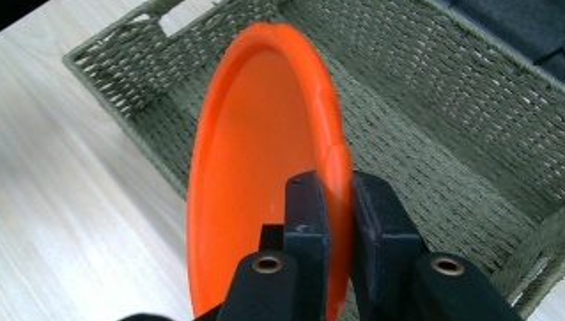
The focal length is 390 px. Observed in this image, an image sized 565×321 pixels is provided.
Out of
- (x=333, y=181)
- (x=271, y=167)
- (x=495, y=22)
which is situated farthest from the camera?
(x=495, y=22)

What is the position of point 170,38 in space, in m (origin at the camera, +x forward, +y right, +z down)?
(0.389, -0.110, -0.121)

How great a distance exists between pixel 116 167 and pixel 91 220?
0.061m

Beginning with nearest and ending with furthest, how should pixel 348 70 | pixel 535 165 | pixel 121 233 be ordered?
pixel 535 165
pixel 121 233
pixel 348 70

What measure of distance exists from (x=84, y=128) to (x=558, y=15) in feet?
5.608

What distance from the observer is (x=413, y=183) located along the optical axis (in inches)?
15.02

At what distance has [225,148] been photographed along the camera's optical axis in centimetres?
22.5

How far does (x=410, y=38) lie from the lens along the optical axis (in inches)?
14.41

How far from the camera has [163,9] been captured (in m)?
0.360

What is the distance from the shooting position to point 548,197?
0.358 m

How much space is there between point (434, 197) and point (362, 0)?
0.682 feet

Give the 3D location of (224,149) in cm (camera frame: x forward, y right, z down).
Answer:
(22.6, -3.4, -0.6)

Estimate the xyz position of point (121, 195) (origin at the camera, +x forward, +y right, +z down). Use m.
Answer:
(0.407, -0.168, 0.037)

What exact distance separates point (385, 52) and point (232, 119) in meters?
0.253

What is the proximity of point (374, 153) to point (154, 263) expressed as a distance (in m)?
0.246

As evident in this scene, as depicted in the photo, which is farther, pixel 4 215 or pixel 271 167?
pixel 4 215

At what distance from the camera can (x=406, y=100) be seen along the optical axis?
0.416 m

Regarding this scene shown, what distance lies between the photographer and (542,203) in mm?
360

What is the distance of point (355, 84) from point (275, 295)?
39.5 cm

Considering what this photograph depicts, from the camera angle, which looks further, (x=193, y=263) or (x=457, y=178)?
(x=457, y=178)

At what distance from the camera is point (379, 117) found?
413 millimetres

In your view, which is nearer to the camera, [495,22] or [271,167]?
[271,167]

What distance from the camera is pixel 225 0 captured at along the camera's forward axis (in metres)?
0.404
